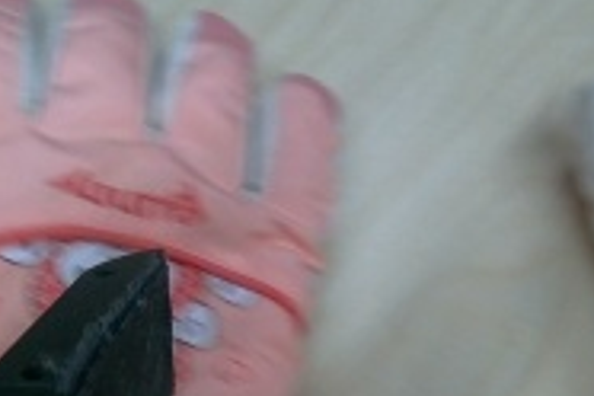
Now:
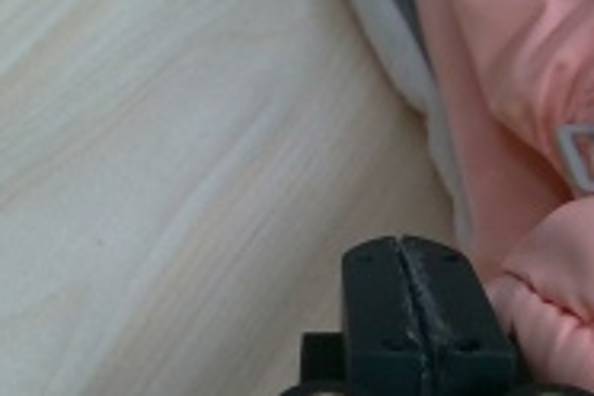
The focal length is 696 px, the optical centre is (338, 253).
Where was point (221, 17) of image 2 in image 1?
[466, 254]
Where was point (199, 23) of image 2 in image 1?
[444, 261]
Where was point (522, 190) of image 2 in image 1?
out of view
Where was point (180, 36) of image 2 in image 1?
[426, 275]
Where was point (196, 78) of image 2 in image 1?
[444, 319]
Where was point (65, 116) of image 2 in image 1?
[320, 359]
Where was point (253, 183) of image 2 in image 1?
out of view
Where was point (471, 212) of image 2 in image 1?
out of view
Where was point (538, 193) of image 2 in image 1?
out of view
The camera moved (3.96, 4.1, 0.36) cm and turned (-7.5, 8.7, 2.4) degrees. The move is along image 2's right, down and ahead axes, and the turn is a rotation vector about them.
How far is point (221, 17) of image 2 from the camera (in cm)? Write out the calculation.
Same point in image 1: (466, 254)
Lens distortion: small
Corrected for the turn = (466, 254) rotated by (7.5, -8.7, -2.4) degrees = (357, 160)
Disparity in y = 160 - 17 = 143 px
Pixels from centre = 160 - 253 = -93 px
Depth = (focal length * move down - pixels from centre * move ahead) / disparity = (696 * 4.1 - (-93) * 0.36) / 143 = (2853.6 - (-33.48)) / 143 = 2887.08 / 143 = 20.2 cm
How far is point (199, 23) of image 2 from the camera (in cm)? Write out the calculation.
Same point in image 1: (444, 261)
Lens distortion: small
Corrected for the turn = (444, 261) rotated by (7.5, -8.7, -2.4) degrees = (336, 168)
Disparity in y = 168 - 23 = 145 px
Pixels from centre = 168 - 253 = -85 px
Depth = (focal length * move down - pixels from centre * move ahead) / disparity = (696 * 4.1 - (-85) * 0.36) / 145 = (2853.6 - (-30.6)) / 145 = 2884.2 / 145 = 19.9 cm
